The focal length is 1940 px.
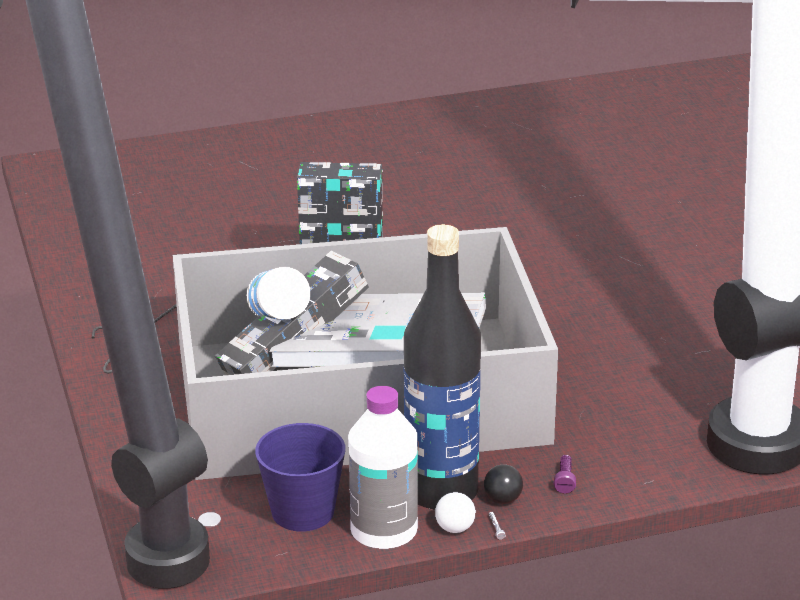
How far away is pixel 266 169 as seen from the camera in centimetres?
259.2

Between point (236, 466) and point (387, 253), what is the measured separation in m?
0.33

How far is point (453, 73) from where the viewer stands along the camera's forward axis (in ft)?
15.97

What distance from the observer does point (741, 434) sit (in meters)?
2.01

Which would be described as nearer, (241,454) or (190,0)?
(241,454)

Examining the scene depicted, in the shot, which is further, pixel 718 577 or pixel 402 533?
pixel 718 577

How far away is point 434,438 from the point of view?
1914 mm

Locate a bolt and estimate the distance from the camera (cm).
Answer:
(565, 476), 196.9 cm

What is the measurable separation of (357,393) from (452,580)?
1.27 metres

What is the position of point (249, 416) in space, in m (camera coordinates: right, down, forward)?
(-0.153, 0.119, 1.974)

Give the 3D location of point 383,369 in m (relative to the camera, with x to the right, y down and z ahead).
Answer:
(-0.017, 0.071, 1.970)

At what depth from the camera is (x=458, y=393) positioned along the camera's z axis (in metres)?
1.89

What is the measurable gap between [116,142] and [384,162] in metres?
0.37

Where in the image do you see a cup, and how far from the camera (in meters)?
(301, 473), 1.971 meters

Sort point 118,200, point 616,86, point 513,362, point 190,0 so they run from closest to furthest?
point 118,200 → point 513,362 → point 616,86 → point 190,0

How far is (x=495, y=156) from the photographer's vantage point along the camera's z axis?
262.0 cm

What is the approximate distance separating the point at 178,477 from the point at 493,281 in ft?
1.86

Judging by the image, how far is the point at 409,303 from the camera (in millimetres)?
2130

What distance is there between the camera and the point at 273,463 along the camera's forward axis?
6.401 feet
